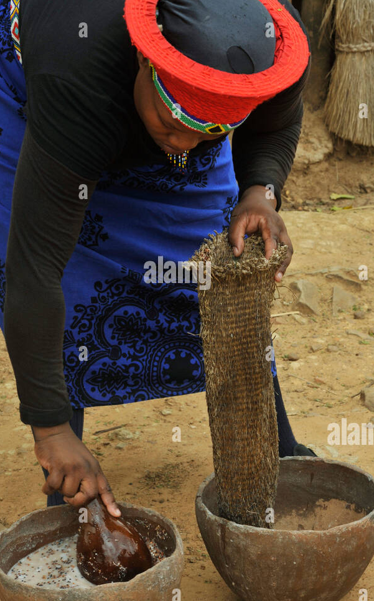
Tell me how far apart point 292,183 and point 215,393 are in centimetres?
352

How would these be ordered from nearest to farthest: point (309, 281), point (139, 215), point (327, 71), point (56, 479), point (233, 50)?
point (233, 50), point (56, 479), point (139, 215), point (309, 281), point (327, 71)

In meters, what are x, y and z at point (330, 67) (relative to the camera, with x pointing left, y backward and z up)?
(-0.91, -5.46, 1.47)

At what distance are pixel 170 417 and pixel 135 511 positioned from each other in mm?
1344

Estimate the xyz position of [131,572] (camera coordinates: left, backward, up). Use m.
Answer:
(0.13, -2.01, -0.63)

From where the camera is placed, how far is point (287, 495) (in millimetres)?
2504

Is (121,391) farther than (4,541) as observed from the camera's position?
Yes

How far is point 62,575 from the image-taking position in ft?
6.89

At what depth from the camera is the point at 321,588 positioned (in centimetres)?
206

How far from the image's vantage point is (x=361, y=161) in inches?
217

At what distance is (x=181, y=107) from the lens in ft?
5.44

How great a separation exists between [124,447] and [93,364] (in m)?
0.98

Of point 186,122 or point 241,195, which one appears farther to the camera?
point 241,195

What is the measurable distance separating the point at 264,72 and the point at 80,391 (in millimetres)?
1154

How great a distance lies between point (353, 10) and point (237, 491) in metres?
3.82

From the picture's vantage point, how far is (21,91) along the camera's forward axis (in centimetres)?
218

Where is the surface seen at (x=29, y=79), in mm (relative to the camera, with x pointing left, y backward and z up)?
(319, -1749, 449)

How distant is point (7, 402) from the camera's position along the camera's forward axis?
367 centimetres

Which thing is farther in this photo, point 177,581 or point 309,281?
point 309,281

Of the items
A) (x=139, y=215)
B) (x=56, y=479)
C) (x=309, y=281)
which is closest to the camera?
(x=56, y=479)

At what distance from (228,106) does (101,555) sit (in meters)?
1.07

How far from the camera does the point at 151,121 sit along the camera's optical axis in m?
1.75

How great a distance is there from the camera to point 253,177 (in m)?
2.36
